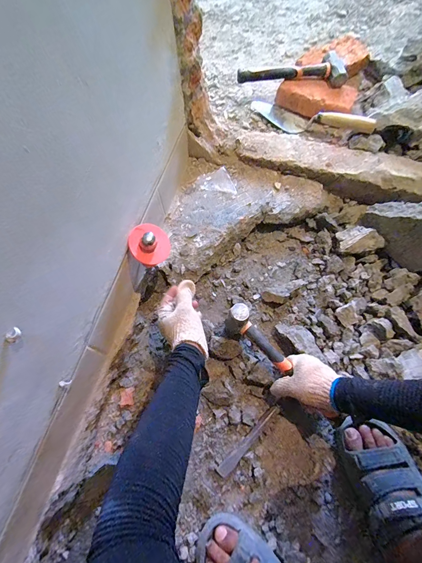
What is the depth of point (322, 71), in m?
0.76
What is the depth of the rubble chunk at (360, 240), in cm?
66.2
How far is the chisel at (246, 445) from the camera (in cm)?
54.9
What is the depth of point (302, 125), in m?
0.74
